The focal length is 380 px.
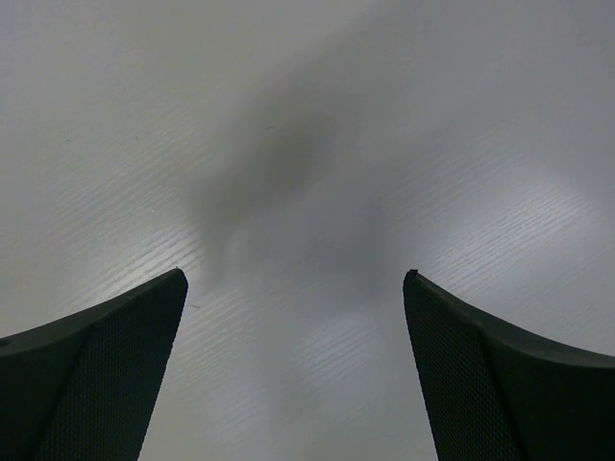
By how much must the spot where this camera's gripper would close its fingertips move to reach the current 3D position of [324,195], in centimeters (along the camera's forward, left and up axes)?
(9.3, -1.7, 4.1)

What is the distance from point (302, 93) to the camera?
23.2 centimetres

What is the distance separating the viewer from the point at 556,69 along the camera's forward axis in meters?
0.250

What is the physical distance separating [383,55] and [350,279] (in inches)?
5.68

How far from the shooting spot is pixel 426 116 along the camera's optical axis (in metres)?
0.244

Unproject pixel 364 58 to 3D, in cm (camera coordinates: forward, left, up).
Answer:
(23.4, -3.6, 11.0)

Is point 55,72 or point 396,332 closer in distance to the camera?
point 55,72

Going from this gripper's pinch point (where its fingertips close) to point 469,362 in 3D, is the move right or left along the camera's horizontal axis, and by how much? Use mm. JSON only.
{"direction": "right", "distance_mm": 44}

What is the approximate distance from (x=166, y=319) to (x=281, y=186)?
0.128 metres

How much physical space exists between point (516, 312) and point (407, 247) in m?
0.098

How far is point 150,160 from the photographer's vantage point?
226mm

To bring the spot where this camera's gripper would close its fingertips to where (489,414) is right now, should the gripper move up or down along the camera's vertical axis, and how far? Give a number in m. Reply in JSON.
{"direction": "down", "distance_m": 0.021}

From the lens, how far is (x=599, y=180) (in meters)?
0.265

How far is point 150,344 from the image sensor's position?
116 mm

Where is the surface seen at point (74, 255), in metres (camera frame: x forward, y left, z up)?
(0.227, 0.141, -0.013)

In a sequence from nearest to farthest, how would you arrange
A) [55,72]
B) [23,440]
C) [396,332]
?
[23,440]
[55,72]
[396,332]

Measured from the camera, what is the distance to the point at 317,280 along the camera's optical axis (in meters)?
0.249

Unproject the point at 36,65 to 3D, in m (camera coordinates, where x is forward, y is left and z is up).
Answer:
(0.212, 0.154, 0.095)

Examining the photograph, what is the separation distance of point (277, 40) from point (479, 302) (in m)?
0.220

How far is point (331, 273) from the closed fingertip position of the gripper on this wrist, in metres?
0.103

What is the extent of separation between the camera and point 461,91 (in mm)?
245

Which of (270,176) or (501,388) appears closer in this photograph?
(501,388)

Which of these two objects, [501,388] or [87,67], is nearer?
[501,388]

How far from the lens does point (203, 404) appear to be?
249 mm

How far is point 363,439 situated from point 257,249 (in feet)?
0.518

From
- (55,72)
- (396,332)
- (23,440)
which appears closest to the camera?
(23,440)

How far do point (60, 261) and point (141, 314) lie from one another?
0.154 meters
